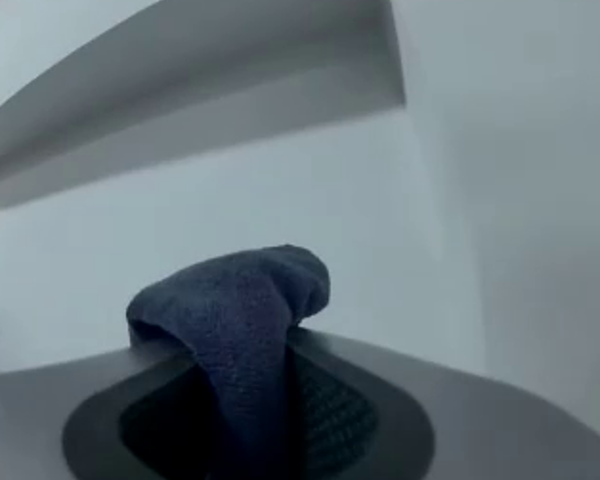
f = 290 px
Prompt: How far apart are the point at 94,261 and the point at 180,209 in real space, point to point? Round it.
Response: Just about 0.22 metres.

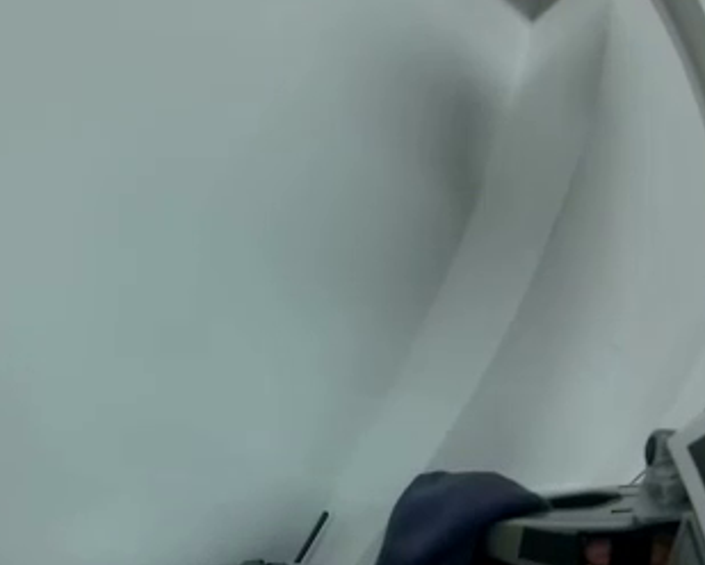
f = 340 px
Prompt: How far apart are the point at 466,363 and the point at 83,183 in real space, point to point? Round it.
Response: Just about 0.43 metres.

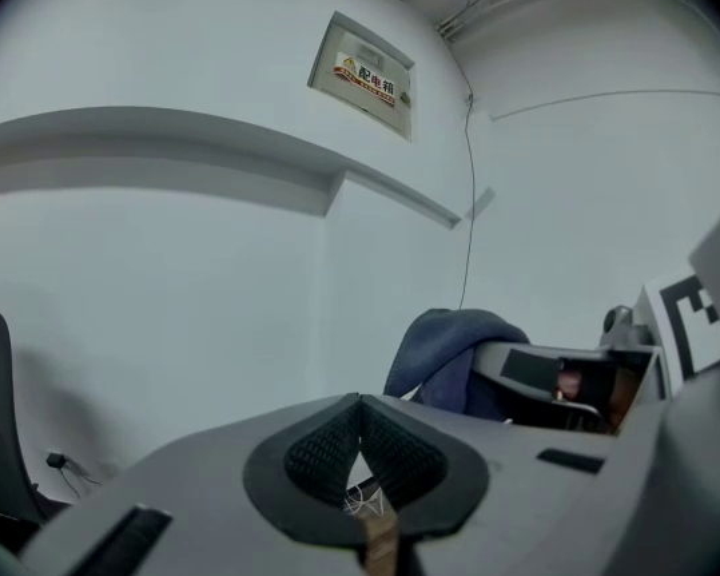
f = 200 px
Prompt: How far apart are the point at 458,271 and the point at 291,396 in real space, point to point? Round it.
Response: Just about 1.01 metres.

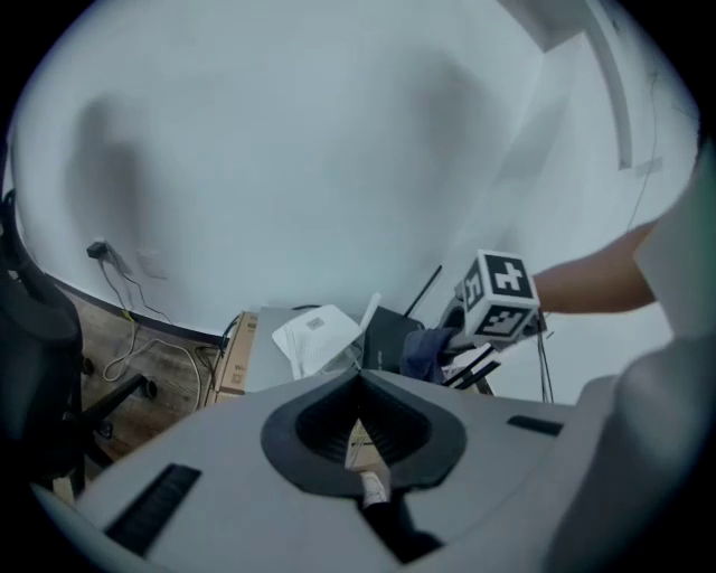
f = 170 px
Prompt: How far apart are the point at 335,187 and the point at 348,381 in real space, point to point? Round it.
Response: Just about 0.33 metres.

